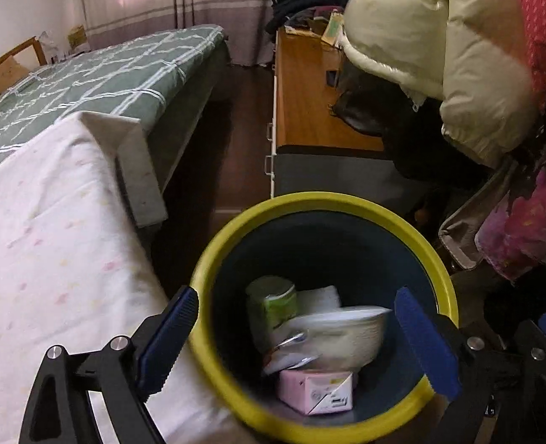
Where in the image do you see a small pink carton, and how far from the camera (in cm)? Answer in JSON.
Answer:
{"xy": [317, 390], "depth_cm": 19.6}

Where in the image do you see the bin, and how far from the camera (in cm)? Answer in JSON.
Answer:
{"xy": [442, 275], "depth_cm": 20.4}

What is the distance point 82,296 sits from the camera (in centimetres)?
13.8

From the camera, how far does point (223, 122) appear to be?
178.7 cm

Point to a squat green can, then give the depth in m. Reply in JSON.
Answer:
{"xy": [273, 305], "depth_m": 0.268}

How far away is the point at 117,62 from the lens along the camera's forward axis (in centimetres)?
108.6

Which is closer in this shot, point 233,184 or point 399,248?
point 399,248

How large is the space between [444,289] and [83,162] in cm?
38.5

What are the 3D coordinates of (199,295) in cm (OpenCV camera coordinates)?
(-5.8, 5.8, 19.3)

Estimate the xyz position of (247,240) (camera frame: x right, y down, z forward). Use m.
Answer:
(-0.024, 0.017, 0.249)

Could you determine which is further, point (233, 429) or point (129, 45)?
point (129, 45)

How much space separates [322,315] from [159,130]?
2.825 ft

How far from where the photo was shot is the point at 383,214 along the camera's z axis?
25.0 centimetres

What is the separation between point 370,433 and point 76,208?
29.6cm

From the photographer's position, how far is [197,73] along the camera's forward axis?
1.15 m

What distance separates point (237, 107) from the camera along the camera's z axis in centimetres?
193.1

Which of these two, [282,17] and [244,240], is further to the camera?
[282,17]

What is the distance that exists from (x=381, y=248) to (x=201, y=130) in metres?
1.72

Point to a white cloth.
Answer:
(44, 245)

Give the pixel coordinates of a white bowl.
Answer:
(350, 338)

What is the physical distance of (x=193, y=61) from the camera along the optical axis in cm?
104.1

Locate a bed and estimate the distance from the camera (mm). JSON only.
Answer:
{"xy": [98, 81], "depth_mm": 887}

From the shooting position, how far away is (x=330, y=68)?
0.89 meters
